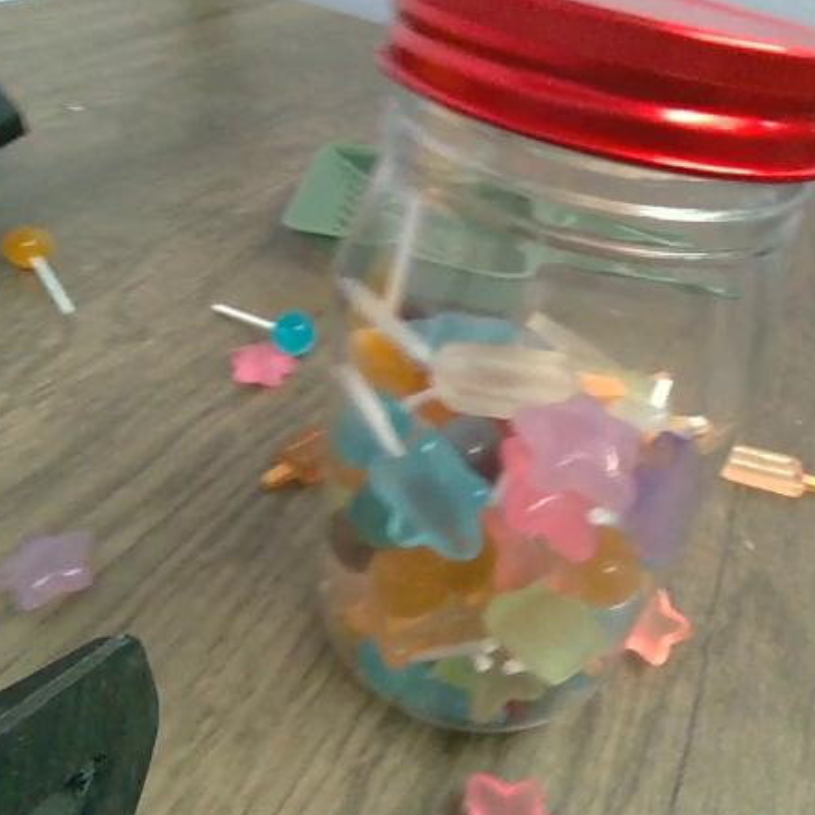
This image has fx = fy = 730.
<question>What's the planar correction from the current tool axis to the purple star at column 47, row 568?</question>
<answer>100 millimeters to the left and 28 millimeters down</answer>
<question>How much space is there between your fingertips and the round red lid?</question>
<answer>roughly 74 millimeters</answer>
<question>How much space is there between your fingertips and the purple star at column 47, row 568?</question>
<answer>roughly 120 millimeters</answer>
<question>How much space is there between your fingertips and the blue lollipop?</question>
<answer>roughly 170 millimeters</answer>
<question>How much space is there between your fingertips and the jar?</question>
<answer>roughly 67 millimeters</answer>
